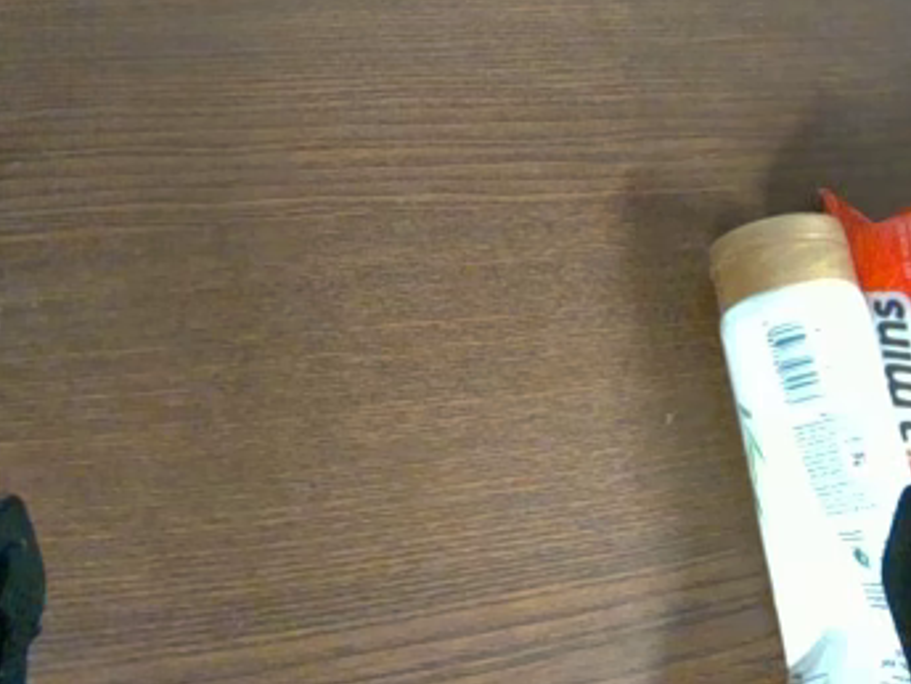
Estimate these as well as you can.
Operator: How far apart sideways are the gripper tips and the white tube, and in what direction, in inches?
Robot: 4.5 in to the right.
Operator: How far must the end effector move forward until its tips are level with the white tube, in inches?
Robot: 5.6 in.
